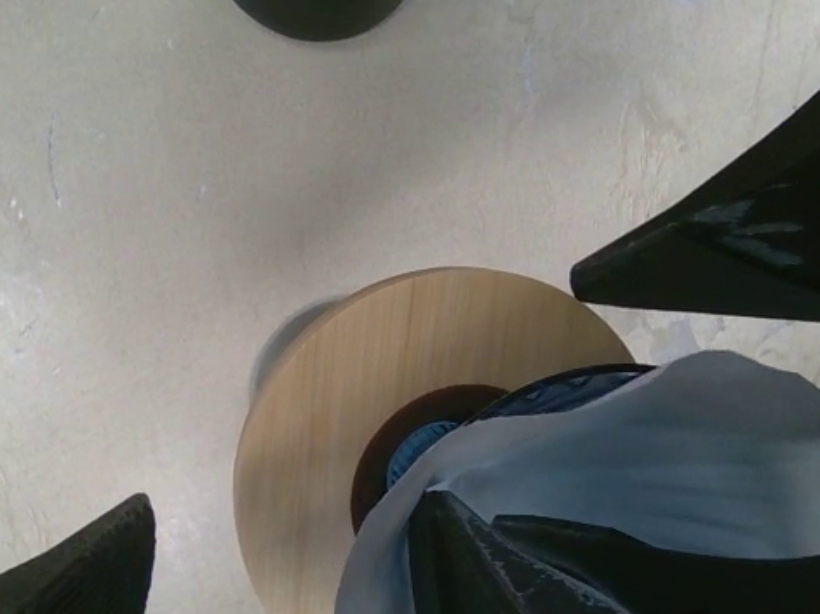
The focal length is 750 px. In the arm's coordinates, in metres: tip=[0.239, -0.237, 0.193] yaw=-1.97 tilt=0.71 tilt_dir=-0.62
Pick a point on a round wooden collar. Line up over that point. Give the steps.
Round wooden collar: at (443, 329)
Spot straight below the gripper: (270, 452)
Gap right in the image ≈ 0.044 m
Gap up in the image ≈ 0.030 m
Image right, in the arm's axes = (cos(yaw), sin(yaw)) = (cos(-1.97), sin(-1.97)) = (-0.389, -0.921)
Image up, in the arm's axes = (-sin(yaw), cos(yaw)) = (0.921, -0.389)
Move = gap right × image right + gap up × image up = 0.044 × (-0.389, -0.921) + 0.030 × (0.921, -0.389) = (0.011, -0.052) m
Target = tip + move = (0.239, -0.237) + (0.011, -0.052) = (0.250, -0.289) m
Length of the move = √(0.011² + (-0.052)²) = 0.053 m
Lined up already (within 0.02 m)? 0.053 ≥ 0.02, so no
